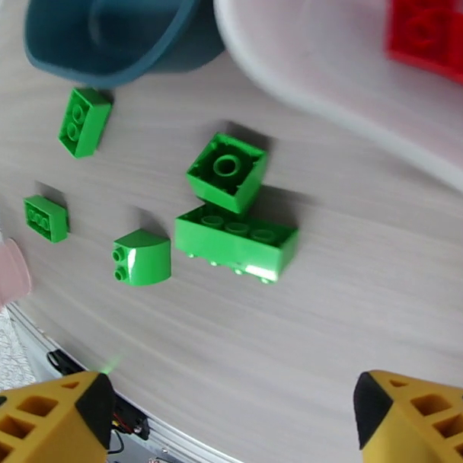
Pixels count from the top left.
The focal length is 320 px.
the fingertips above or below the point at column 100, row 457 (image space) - Above.
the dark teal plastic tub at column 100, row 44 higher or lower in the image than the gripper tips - Higher.
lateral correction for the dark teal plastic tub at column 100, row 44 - Left.
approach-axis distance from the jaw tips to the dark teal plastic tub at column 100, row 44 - 0.176 meters.
